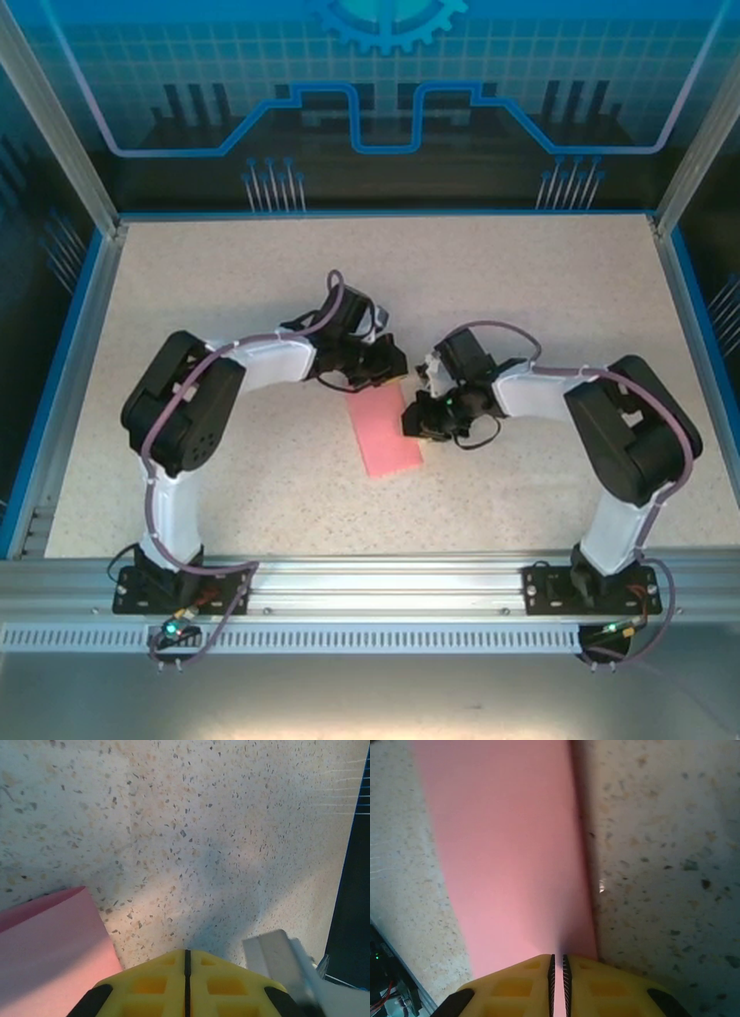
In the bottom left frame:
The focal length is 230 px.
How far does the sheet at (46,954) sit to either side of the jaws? left: 57 millimeters
